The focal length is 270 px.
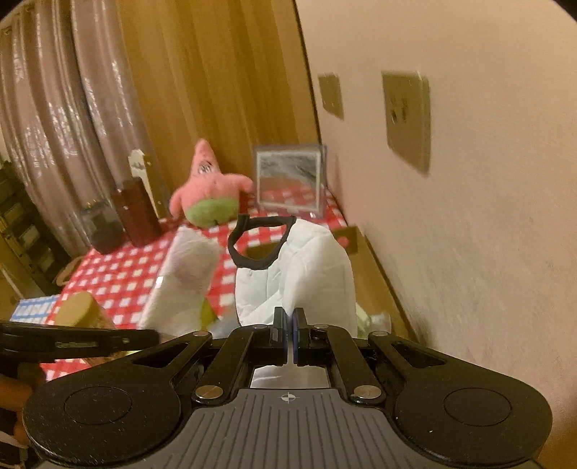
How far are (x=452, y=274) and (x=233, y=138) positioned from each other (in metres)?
0.706

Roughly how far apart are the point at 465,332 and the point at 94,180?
207.0cm

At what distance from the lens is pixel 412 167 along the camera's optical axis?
237mm

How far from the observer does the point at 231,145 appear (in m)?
0.745

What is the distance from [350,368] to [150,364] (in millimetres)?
65

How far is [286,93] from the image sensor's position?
0.669 m

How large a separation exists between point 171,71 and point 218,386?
2.690ft

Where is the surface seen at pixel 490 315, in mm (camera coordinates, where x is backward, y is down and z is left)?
(-146, 46, -142)

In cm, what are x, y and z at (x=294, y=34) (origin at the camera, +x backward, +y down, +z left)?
(-56.3, -59.3, -1.8)

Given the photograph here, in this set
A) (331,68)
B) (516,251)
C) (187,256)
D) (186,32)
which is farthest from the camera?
(186,32)

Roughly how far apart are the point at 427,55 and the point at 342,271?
17.6 centimetres

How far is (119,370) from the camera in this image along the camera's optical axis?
0.063m

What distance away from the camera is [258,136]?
73.8cm

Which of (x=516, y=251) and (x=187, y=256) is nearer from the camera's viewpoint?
(x=516, y=251)

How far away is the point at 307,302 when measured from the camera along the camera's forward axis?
0.492 ft

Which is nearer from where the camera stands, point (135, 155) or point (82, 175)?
point (135, 155)

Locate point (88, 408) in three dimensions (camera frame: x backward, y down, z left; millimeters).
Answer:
(-43, 39, 48)

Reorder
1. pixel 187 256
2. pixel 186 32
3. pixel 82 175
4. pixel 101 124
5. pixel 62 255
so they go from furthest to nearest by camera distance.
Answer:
1. pixel 62 255
2. pixel 82 175
3. pixel 101 124
4. pixel 186 32
5. pixel 187 256

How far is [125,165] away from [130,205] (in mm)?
1155

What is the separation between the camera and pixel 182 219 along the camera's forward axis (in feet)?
2.661

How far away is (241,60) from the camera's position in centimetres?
59.9

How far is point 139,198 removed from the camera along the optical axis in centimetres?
67.5

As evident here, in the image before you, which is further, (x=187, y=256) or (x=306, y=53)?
(x=306, y=53)
